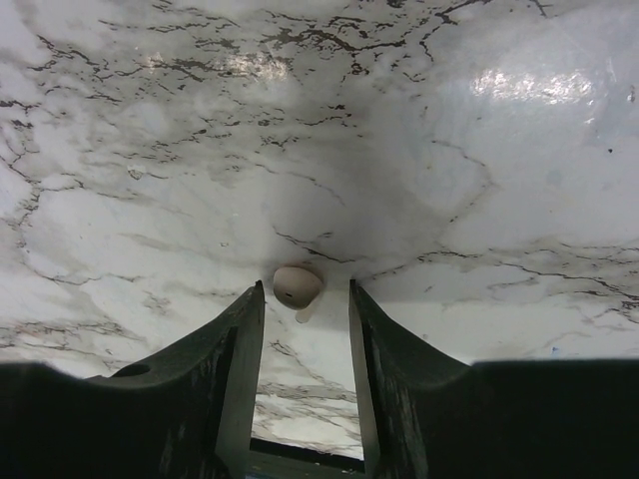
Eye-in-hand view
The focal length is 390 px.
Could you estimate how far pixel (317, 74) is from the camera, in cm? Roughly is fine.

It's about 10 centimetres away.

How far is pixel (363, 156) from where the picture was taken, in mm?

Around 110 millimetres.

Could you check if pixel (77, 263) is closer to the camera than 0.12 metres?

nope

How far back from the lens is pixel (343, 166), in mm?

114 millimetres.

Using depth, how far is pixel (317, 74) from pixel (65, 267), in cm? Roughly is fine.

~15 centimetres

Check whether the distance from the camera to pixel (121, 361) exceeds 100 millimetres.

yep

